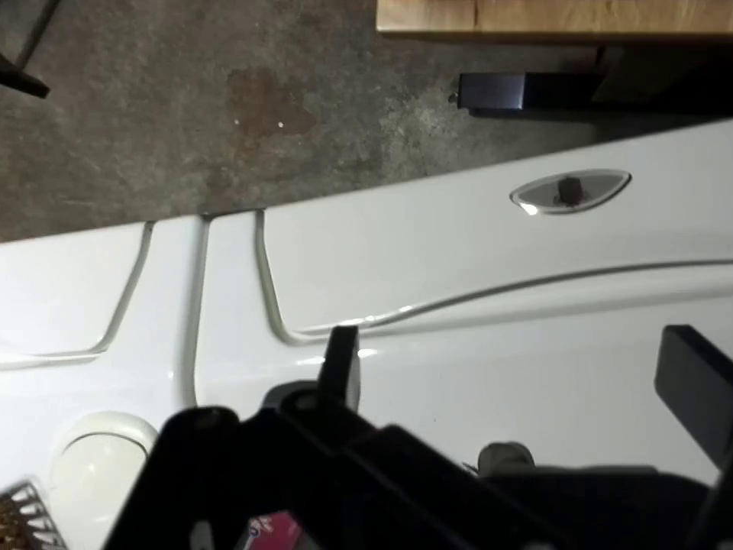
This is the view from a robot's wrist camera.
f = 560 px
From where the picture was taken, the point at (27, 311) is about 60.1cm away.
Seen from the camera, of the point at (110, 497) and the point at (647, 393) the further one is the point at (110, 497).
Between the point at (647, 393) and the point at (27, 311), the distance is 59.0cm.
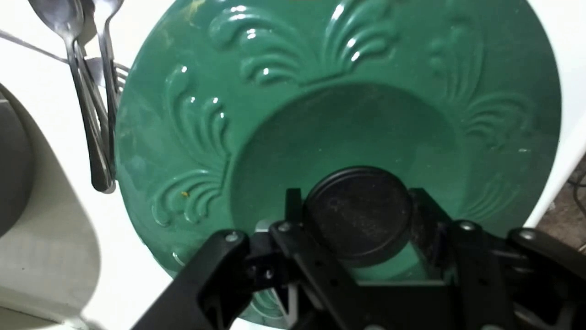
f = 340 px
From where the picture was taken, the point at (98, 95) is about 26.8cm away.
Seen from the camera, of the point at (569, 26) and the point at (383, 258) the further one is the point at (569, 26).
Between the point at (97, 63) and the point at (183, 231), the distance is 17.8cm.
